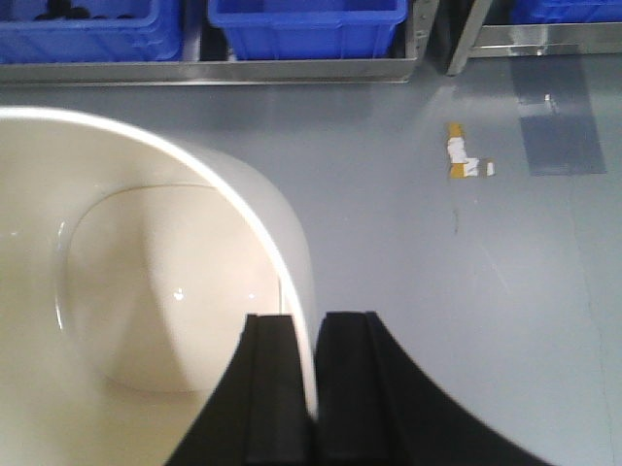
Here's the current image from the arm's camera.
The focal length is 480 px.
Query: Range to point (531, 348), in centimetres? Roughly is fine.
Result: 103
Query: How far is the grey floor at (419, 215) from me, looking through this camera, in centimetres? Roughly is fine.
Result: 114
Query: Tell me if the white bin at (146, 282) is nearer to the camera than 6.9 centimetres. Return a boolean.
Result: False
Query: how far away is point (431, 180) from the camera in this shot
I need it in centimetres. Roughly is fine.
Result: 116
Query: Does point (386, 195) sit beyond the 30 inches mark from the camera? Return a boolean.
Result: True
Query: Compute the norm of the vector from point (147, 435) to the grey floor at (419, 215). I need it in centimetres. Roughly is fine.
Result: 102
